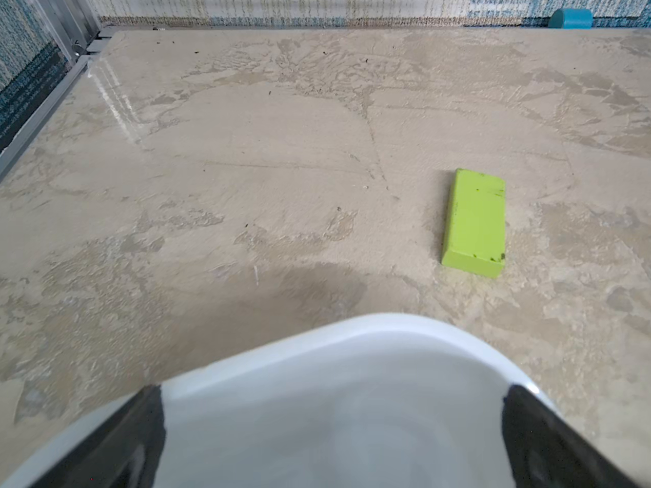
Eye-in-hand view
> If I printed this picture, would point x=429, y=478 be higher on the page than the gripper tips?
No.
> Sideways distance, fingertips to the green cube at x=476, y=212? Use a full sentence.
With respect to the gripper tips, the lateral displacement of the green cube at x=476, y=212 is 7.9 cm to the right.
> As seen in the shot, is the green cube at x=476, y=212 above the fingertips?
Yes.
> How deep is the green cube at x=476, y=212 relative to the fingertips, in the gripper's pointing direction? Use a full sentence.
Counting only the direction the gripper points, the green cube at x=476, y=212 is ahead of the jaw tips by 10.7 cm.
